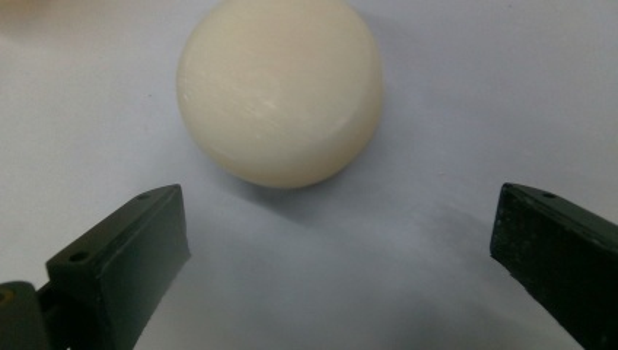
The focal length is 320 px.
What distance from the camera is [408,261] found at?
11.6cm

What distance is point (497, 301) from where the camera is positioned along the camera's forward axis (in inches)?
4.35

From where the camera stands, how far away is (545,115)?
0.392 feet

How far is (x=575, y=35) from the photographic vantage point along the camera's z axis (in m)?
0.12

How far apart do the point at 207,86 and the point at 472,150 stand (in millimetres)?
98

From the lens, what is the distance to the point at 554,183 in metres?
0.12

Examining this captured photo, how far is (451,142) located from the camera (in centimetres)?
12.2

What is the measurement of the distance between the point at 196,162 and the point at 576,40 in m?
0.16

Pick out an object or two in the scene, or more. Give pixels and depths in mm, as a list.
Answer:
- ball (282, 91): 94 mm

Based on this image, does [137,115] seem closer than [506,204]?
No

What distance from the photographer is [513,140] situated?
0.12 metres

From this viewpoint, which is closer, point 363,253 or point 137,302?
point 137,302

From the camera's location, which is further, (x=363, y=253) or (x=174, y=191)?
(x=363, y=253)

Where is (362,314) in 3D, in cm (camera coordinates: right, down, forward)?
(1.9, 5.1, 11.4)

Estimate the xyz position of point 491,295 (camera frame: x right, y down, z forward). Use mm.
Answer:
(65, 43, 111)

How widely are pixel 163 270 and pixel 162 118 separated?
3.12 inches

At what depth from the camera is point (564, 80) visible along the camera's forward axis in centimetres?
12.1

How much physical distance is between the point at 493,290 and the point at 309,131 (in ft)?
0.28
